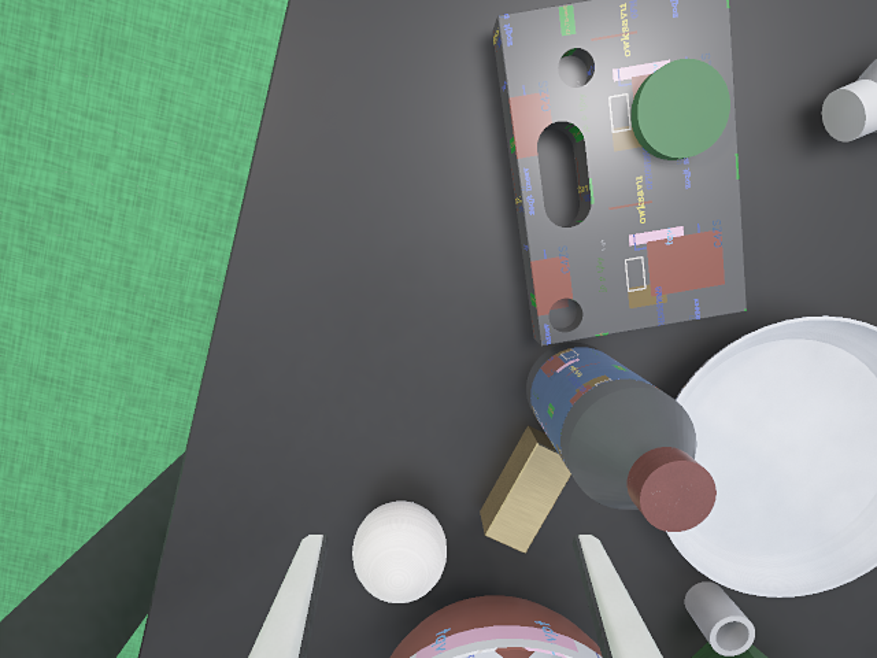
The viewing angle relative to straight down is 11 degrees.
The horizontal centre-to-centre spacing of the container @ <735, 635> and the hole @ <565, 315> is 242 mm.
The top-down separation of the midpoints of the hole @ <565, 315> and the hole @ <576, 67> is 138 mm.
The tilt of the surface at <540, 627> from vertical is 6 degrees.
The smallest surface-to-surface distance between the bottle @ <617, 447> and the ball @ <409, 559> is 89 mm.
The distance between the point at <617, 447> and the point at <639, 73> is 206 mm.
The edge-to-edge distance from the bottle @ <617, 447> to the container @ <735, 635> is 146 mm.
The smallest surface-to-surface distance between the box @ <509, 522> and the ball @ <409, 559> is 25 mm.
